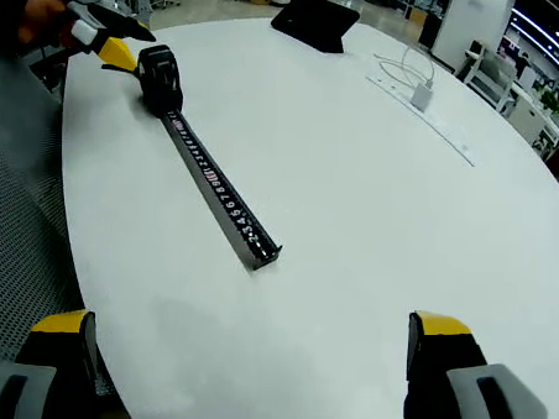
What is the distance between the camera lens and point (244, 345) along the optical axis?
178 millimetres

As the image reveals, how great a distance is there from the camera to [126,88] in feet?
1.125

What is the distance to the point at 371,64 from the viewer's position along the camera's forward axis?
0.563m

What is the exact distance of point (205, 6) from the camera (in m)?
3.092

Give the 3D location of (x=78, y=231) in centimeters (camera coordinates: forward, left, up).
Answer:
(19.7, 19.0, -2.5)

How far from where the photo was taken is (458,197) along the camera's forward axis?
1.070 ft

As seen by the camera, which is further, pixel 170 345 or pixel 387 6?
pixel 387 6

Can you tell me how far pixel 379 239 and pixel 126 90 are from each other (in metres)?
0.417

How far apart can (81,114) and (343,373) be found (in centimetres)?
45.6

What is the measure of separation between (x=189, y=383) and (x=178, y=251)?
0.366ft

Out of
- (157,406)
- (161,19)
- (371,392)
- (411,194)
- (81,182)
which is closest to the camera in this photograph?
(157,406)

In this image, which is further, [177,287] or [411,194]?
[411,194]

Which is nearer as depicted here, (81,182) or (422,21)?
(81,182)

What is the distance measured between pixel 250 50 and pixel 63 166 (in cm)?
43.4

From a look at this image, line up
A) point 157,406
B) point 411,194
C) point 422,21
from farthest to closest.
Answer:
1. point 422,21
2. point 411,194
3. point 157,406

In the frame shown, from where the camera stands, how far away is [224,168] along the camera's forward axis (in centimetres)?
27.4

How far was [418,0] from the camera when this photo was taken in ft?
12.972

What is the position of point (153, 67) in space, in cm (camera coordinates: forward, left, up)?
(26.0, 14.9, 17.4)

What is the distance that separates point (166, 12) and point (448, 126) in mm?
4057

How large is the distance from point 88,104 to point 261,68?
311 millimetres

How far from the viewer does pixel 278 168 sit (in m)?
0.287

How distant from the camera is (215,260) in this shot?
0.214 metres

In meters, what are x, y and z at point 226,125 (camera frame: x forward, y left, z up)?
(0.317, 0.065, 0.107)
